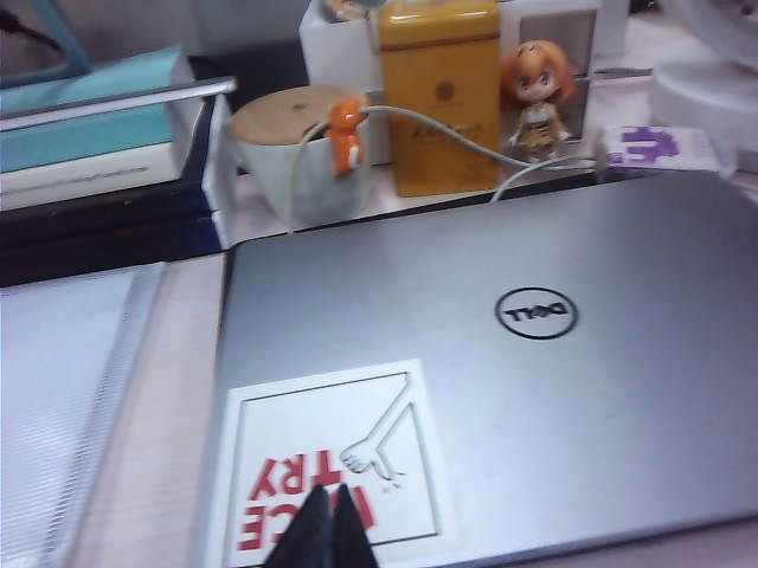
### Project the fingertip-to-yellow tin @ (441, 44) vector onto the approach axis: how long is it (mm)? Number only.
337

### Q: lateral offset of the yellow tin from the end effector's fingertips. Report lengths in mm. Number only. Count right as positive.
40

### Along the direction of approach, how far does the laptop lie ahead of the tips (mm)? Number only.
153

### From the wrist camera, does the laptop show up left or right of the gripper?
right

### Homework: in the wrist camera image, how far above or below the gripper axis is the yellow tin (mm)? Number only. Count up as positive.
28

